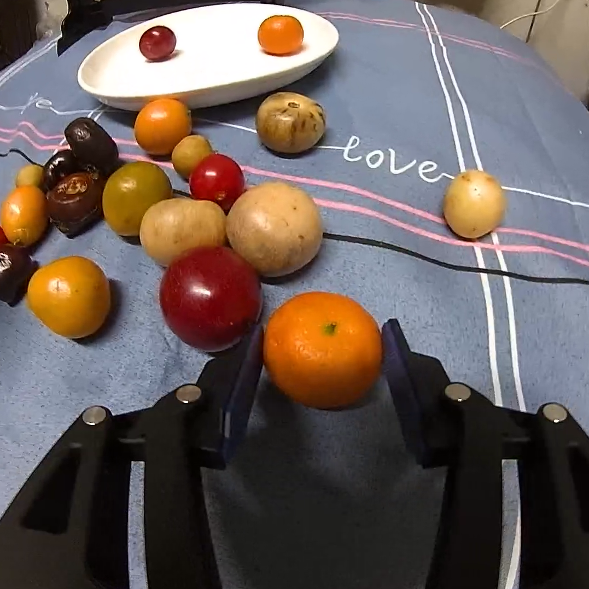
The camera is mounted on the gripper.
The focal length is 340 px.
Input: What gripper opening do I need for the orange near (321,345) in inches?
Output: 1.6 inches
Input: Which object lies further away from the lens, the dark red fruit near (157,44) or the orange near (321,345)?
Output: The dark red fruit
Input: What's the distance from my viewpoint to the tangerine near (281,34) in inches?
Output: 10.6 inches
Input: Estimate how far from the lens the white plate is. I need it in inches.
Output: 10.9 inches
